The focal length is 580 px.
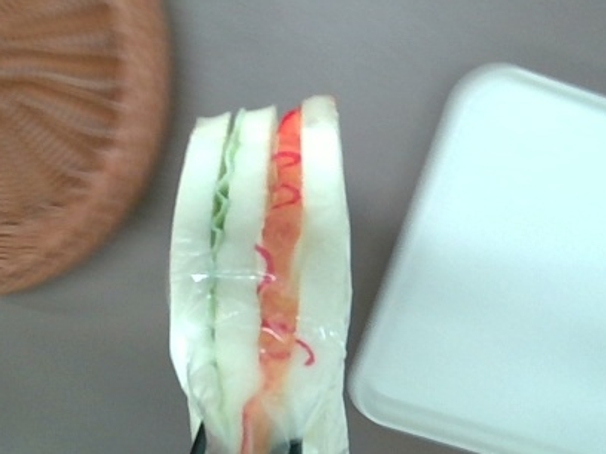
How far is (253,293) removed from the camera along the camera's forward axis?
0.14 m

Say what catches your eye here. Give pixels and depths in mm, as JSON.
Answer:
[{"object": "sandwich", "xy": [263, 321], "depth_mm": 141}, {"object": "tray", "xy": [591, 291], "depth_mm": 405}]

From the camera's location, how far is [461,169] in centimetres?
39.0

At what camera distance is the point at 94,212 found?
34.7 cm

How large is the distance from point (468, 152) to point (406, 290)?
104 mm

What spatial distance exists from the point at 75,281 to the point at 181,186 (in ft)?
0.97

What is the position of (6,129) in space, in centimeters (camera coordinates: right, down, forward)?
(-19.5, -6.4, 38.0)

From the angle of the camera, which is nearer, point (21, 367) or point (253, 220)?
point (253, 220)

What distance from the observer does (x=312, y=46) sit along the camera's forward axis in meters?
0.38

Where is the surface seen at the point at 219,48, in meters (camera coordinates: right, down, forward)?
(-0.055, -0.116, 0.379)

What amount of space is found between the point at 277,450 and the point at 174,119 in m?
0.30

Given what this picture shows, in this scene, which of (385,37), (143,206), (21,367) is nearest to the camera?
(385,37)

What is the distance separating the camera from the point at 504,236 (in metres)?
0.40

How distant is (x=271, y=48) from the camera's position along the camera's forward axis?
0.38 meters

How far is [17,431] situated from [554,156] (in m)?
0.45

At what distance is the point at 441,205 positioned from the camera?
0.40 metres

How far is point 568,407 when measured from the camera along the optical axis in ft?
1.40

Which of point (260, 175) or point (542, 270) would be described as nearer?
point (260, 175)
